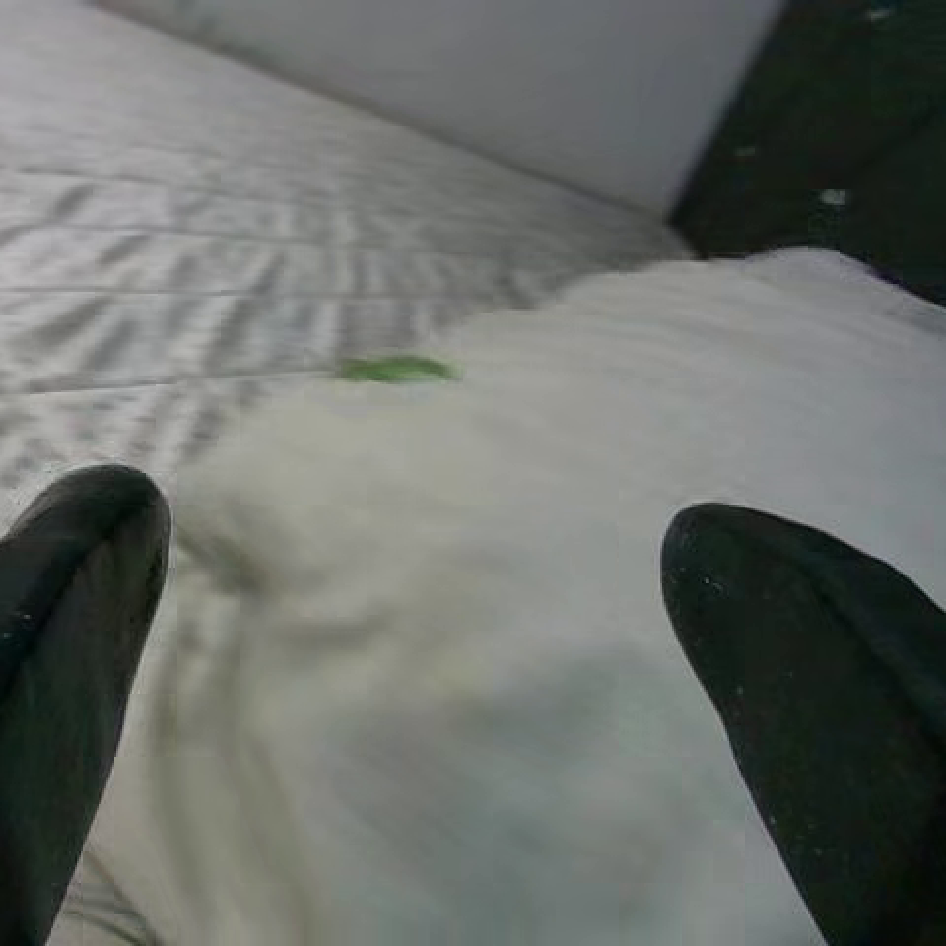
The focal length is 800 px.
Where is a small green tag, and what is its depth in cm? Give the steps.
Position in the image: (397, 365)
Edge pixels: (335, 373), (449, 364)
Apparent size = sqrt((449 - 335)^2 + (373 - 364)^2) = 114 px
True size: about 3.9 cm
Depth = focal length * true size / apparent size = 800 * 3.9 / 114 = 27.4 cm
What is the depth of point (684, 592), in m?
0.10
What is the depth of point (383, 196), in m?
0.90
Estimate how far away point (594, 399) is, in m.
0.24
